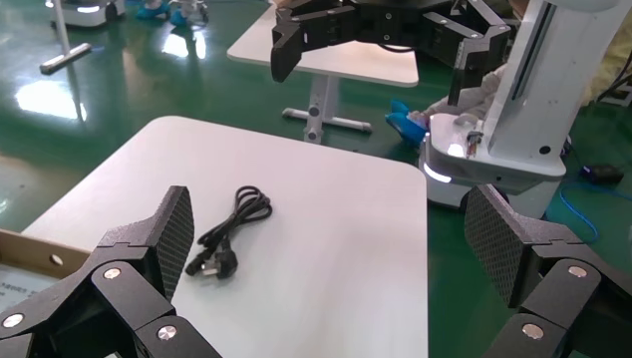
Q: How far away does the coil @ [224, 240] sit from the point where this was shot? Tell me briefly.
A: Looks like 2.2 feet.
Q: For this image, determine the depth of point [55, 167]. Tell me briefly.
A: 6.7 feet, roughly.
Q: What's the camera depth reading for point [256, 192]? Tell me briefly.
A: 2.5 feet from the camera.
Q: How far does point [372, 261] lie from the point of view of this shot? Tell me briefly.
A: About 2.2 feet.
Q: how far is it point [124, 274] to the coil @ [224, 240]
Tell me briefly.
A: Just about 1.9 feet.
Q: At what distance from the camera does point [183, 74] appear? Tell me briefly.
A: Estimated at 10.1 feet.
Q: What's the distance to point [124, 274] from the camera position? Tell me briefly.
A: 0.3 feet, roughly.
